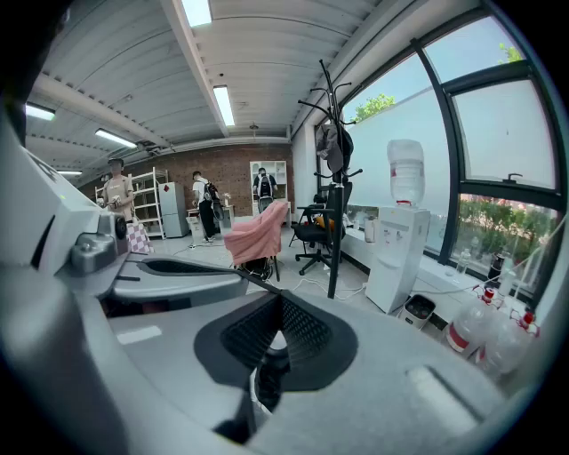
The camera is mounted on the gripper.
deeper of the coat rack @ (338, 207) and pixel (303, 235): pixel (303, 235)
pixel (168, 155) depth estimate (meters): 2.79
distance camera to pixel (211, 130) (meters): 2.59
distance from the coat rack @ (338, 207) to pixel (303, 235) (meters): 0.72
